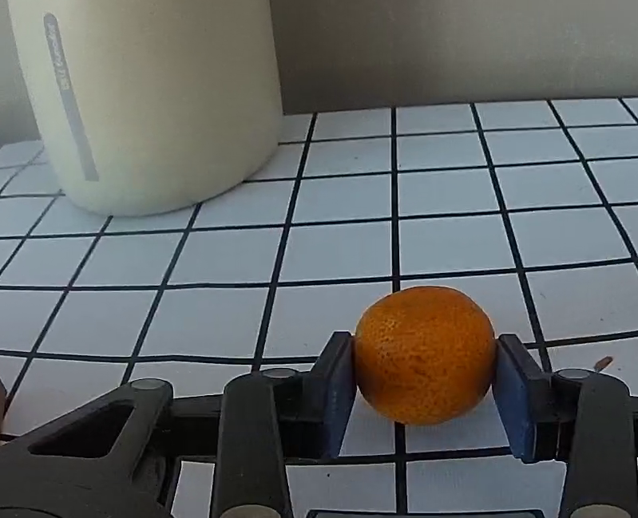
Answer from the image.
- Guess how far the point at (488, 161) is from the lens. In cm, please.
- Depth: 28.5 cm.
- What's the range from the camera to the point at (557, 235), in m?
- About 0.231 m from the camera.
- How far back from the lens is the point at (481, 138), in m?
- Roughly 0.307 m.
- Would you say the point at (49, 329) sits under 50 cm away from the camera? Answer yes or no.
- yes
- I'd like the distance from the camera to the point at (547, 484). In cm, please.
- Depth: 14.6 cm.
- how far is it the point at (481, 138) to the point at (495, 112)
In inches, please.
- Best guess: 1.4 in.
